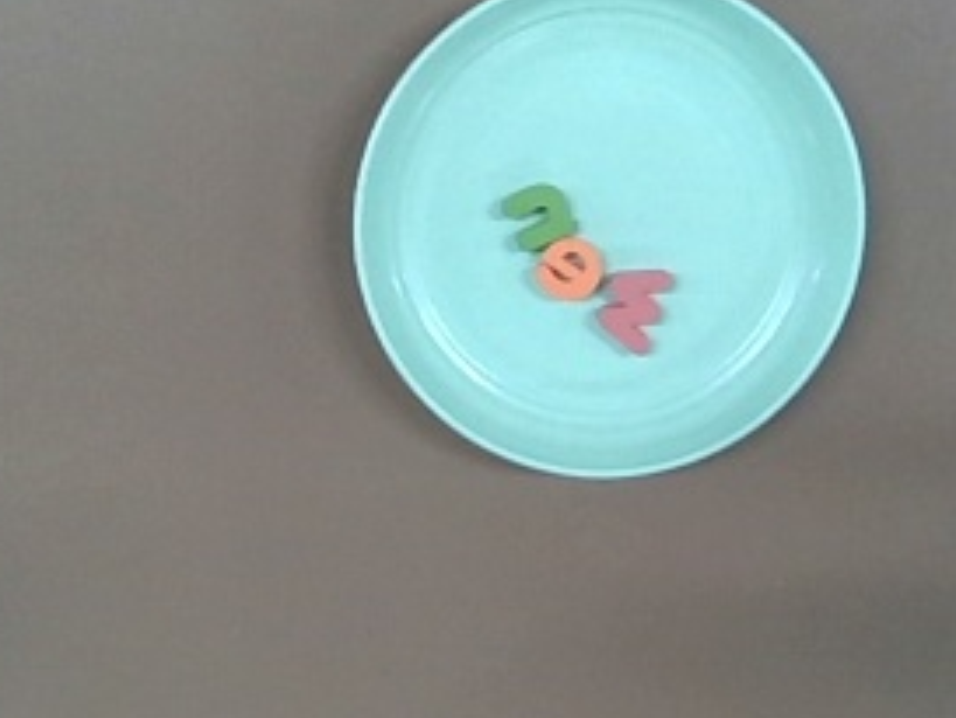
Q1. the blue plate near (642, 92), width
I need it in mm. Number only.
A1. 198

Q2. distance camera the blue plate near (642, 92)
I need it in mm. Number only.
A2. 532

